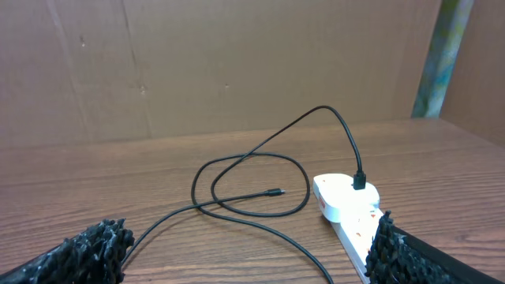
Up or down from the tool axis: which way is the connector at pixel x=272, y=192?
Down.
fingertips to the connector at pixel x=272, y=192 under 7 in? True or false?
False.
